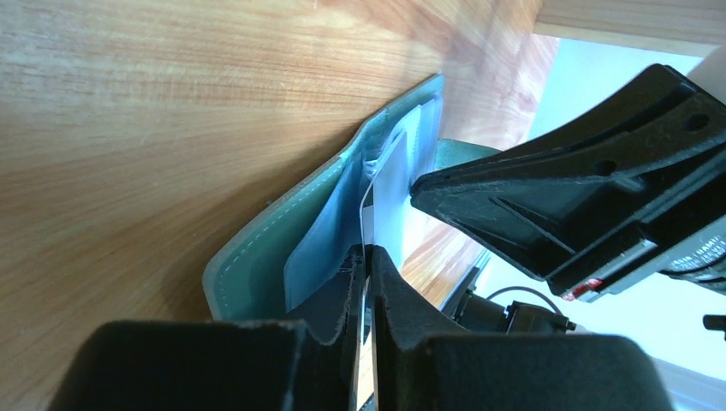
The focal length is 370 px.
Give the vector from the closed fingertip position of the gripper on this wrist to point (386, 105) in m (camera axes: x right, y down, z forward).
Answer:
(0.008, -0.060, 0.004)

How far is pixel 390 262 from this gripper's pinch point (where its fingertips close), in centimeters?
2.7

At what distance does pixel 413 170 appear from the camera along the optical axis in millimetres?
196

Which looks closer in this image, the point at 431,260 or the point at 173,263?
the point at 173,263

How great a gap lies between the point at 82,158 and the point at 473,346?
7.0 cm

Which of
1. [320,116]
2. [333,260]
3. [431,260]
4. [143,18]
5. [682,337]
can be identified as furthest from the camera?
[682,337]

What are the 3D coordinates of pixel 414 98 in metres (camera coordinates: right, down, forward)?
(0.021, -0.051, 0.172)

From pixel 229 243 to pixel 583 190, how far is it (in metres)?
0.149

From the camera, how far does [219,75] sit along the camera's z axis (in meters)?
0.082

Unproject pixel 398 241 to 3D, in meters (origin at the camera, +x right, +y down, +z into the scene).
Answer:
(0.016, 0.017, 0.204)

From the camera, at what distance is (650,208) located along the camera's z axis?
0.495 feet

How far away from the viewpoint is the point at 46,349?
6.9 centimetres

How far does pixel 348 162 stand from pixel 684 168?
129mm

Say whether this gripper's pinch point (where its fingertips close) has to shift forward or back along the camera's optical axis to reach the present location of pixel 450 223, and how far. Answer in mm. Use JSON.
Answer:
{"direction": "forward", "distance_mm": 40}

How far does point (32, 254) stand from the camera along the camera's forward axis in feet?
0.203

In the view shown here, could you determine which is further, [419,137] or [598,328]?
[598,328]

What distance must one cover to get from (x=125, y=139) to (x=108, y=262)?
25 millimetres

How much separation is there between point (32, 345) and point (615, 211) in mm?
193

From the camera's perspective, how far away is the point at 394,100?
15.9 cm

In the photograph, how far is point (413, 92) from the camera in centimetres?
16.9

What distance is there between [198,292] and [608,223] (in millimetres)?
163

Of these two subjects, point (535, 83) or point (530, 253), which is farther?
point (535, 83)

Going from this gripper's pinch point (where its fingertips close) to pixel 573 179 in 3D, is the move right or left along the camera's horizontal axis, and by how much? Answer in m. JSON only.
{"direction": "right", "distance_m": 0.085}

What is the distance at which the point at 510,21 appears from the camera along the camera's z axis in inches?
11.37

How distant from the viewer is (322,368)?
0.045m

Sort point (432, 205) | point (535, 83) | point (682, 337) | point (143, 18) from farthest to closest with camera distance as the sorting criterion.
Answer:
point (682, 337), point (535, 83), point (432, 205), point (143, 18)

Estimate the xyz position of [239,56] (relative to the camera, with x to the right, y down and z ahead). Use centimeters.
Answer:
(-3.0, -3.5, 8.4)
